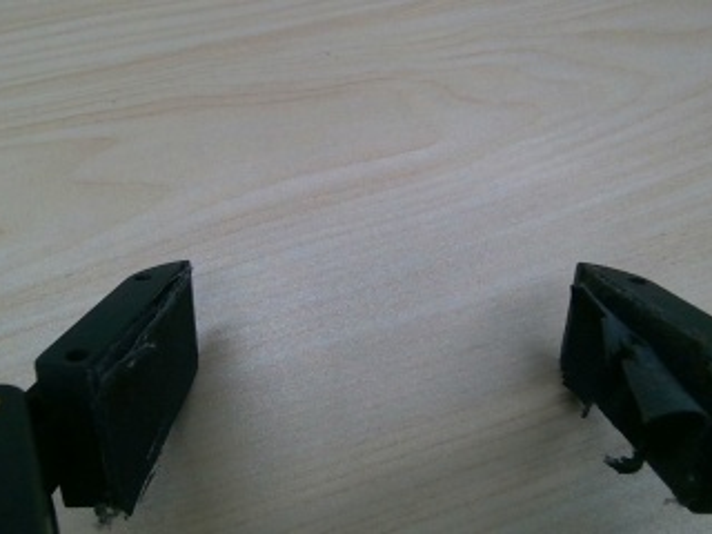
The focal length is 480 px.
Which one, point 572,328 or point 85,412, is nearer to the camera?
point 85,412

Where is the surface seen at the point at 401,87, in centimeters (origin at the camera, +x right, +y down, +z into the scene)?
(1.4, -5.4, 14.7)

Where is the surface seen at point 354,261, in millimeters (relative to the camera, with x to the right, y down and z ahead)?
(0, -1, 118)

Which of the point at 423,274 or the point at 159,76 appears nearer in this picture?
the point at 423,274

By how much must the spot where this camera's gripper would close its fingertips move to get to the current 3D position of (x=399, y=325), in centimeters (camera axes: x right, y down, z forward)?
(0.4, 0.6, -0.3)

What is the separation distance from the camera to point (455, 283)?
116 millimetres

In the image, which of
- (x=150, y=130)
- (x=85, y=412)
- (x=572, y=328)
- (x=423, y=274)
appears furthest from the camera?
(x=150, y=130)

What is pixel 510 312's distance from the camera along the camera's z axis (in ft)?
0.371

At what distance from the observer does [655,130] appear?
0.140 metres

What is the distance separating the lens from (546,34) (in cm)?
15.9

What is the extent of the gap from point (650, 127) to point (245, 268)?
0.396ft

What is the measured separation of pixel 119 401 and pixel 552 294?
0.310 feet

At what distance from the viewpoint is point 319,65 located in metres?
0.151

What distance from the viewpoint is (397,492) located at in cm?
9.5

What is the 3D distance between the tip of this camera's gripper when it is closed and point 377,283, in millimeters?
4

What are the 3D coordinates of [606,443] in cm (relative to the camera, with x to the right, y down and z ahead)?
(5.1, 3.6, 10.0)

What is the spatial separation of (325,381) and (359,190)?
52 mm

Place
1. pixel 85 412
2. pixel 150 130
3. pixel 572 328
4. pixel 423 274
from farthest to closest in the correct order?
pixel 150 130, pixel 423 274, pixel 572 328, pixel 85 412

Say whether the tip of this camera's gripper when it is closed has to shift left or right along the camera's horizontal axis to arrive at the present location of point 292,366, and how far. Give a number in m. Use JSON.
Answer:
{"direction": "left", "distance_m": 0.019}

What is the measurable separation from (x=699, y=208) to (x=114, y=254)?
150 mm

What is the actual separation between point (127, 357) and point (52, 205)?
8.1 cm

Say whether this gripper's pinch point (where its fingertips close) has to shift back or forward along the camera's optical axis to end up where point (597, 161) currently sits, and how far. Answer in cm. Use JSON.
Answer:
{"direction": "forward", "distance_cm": 2.1}

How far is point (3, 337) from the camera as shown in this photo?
4.24 inches

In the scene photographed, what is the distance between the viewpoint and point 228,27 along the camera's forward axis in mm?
159

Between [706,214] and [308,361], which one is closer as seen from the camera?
[308,361]

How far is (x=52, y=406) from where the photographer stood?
0.196 ft
